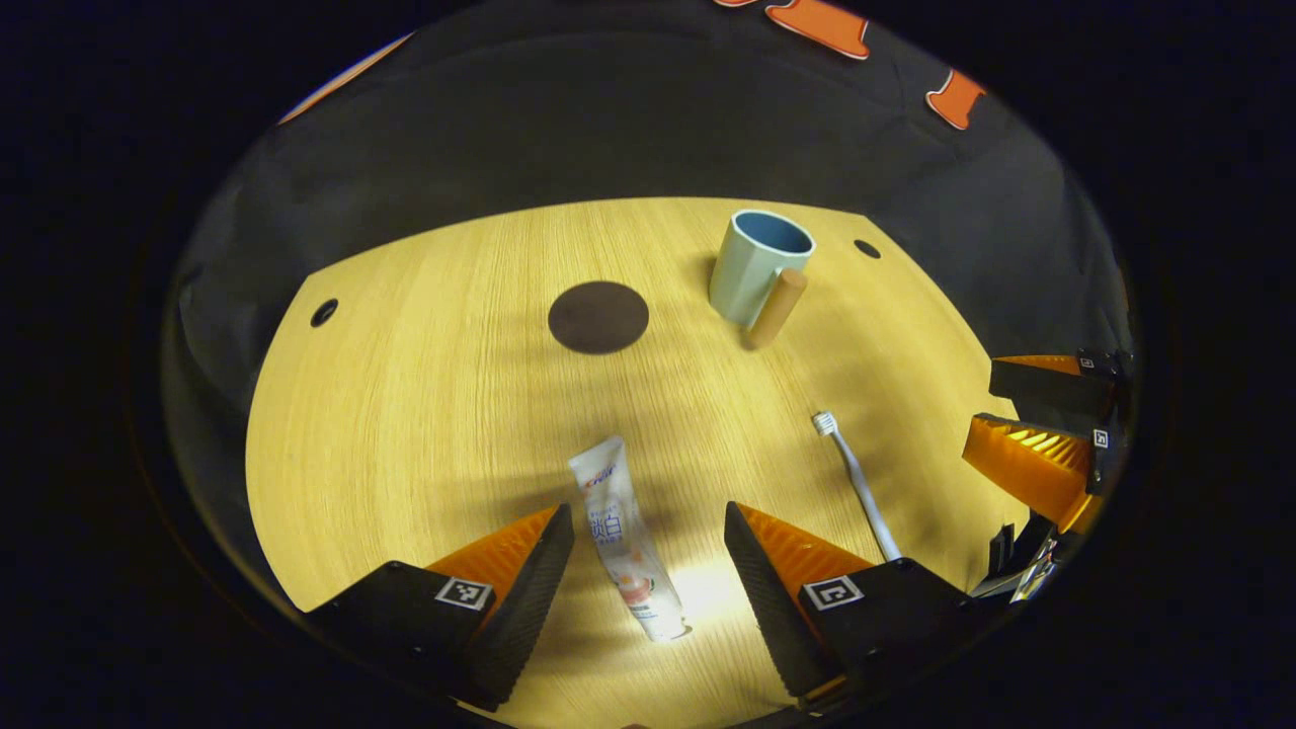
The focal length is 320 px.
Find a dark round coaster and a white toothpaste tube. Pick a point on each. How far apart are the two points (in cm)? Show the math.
Dark round coaster: at (600, 307), depth ≈ 25.8 cm
White toothpaste tube: at (628, 553), depth ≈ 14.9 cm
Offset across the image ≈ 17.3 cm
Depth offset = 25.8 - 14.9 = 10.9 cm
Distance = √(offset across the image² + depth offset²) = √(17.3² + 10.9²) = 20.4 cm
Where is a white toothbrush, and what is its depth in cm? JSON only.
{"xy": [825, 423], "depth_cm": 21.1}
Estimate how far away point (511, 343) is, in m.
0.23
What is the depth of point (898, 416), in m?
0.22
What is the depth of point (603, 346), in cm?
23.7
